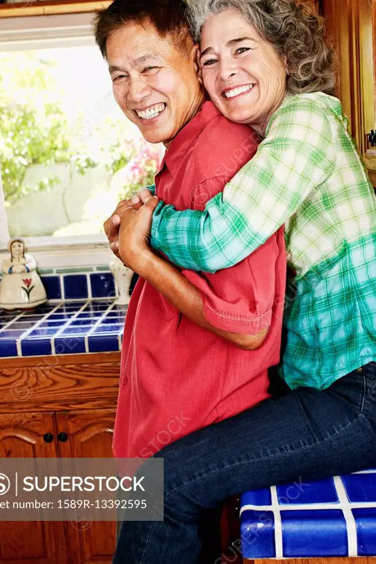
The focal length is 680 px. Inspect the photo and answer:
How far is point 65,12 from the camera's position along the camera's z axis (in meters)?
2.60

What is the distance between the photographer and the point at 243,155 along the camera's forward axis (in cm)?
126

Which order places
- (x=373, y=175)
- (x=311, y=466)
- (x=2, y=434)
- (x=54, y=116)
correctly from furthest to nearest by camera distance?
(x=54, y=116) → (x=2, y=434) → (x=373, y=175) → (x=311, y=466)

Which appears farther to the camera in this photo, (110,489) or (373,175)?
(110,489)

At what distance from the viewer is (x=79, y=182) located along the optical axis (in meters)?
2.94

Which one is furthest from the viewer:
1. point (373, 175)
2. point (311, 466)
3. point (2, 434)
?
point (2, 434)

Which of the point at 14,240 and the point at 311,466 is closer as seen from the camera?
the point at 311,466

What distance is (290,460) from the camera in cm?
121

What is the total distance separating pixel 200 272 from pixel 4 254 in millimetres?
1848

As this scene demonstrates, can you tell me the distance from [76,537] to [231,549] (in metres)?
0.55

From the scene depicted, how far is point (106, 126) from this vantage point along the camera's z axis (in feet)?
9.43

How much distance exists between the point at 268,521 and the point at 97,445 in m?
1.33

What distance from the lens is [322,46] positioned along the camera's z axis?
1.40 meters

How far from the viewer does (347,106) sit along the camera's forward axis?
1.96m

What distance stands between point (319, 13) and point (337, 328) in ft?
3.93

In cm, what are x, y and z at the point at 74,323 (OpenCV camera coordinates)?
(-42, 15, 248)

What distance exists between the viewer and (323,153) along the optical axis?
1.20 meters

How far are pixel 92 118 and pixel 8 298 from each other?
33.0 inches

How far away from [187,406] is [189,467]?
0.12 m

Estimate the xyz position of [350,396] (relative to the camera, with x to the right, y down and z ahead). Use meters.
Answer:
(0.30, 0.21, 1.26)

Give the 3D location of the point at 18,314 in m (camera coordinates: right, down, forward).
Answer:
(-0.67, 0.13, 2.69)

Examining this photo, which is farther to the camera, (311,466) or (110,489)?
(110,489)

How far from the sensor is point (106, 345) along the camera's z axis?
2265mm
